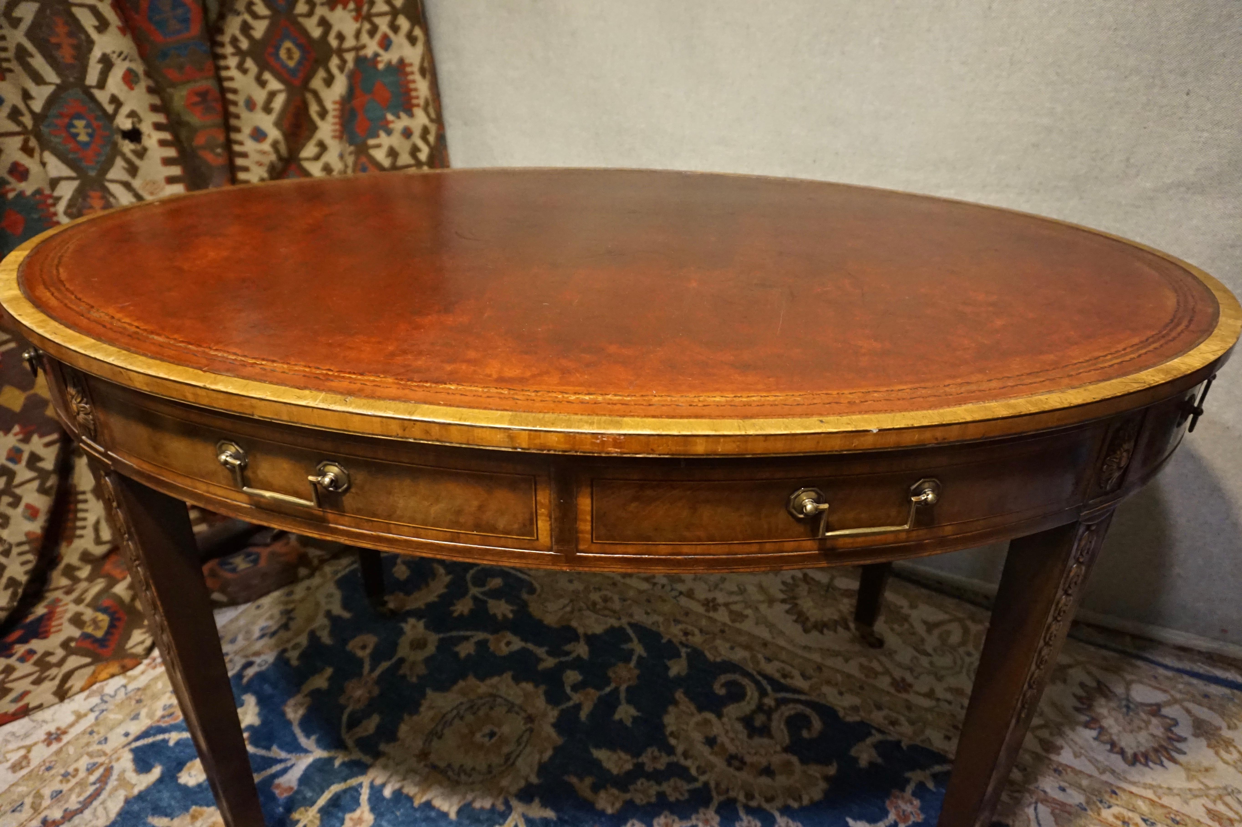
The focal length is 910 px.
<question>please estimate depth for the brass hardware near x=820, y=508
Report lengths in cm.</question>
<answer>It's roughly 70.8 centimeters from the lens.</answer>
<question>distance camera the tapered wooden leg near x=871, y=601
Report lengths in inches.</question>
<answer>Somewhere near 61.0 inches.</answer>
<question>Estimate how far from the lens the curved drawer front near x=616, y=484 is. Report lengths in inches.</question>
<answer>The depth is 27.8 inches.</answer>
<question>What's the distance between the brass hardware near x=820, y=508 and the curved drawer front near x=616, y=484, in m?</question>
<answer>Roughly 0.159 meters.</answer>
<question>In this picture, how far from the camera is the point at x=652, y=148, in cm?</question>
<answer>Estimated at 174.3 centimeters.</answer>
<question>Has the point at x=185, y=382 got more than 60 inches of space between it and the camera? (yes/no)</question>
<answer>No.</answer>
